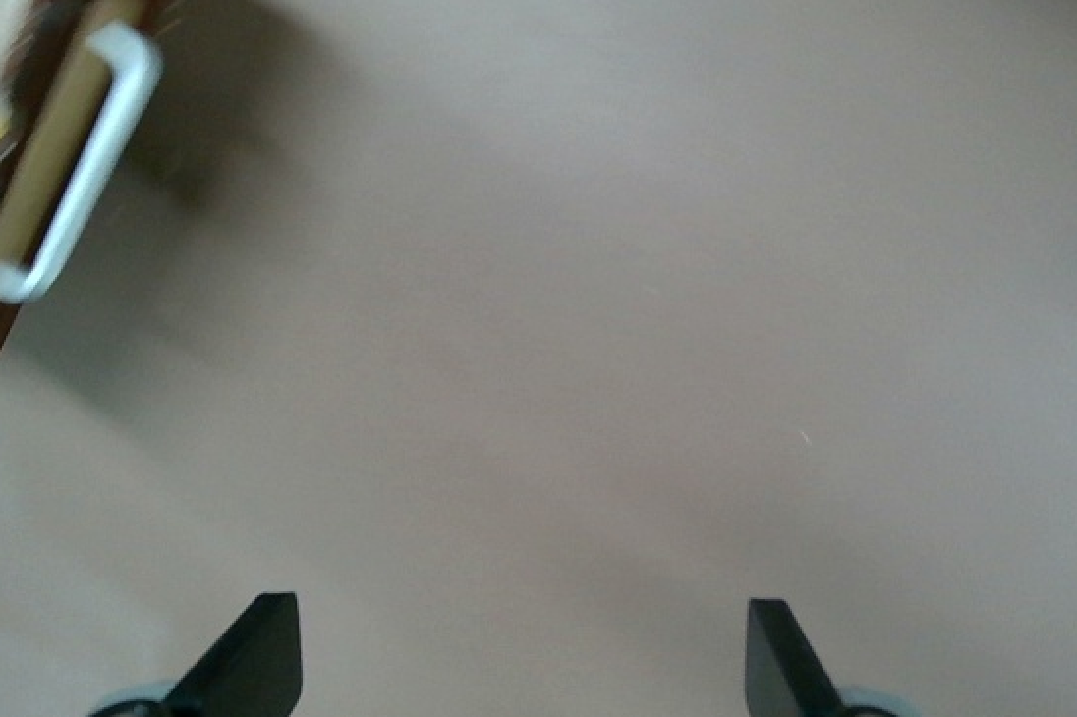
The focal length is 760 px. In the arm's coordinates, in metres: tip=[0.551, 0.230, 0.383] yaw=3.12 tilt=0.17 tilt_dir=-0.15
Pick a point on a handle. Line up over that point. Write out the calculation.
Handle: at (132, 57)
Spot straight below the gripper: (651, 372)
Gap right in the image ≈ -0.289 m
Gap up in the image ≈ 0.201 m
Image right, in the arm's axes = (cos(yaw), sin(yaw)) = (cos(3.12), sin(3.12)) = (-1.000, 0.022)
Image up, in the arm's axes = (-sin(yaw), cos(yaw)) = (-0.022, -1.000)
Move = gap right · image right + gap up · image up = -0.289 · (-1.000, 0.022) + 0.201 · (-0.022, -1.000) = (0.285, -0.207) m
Target = tip + move = (0.551, 0.230) + (0.285, -0.207) = (0.836, 0.023) m
Length of the move = √(0.285² + (-0.207)²) = 0.352 m
Lined up before the move (within 0.02 m)? 0.352 ≥ 0.02, so no
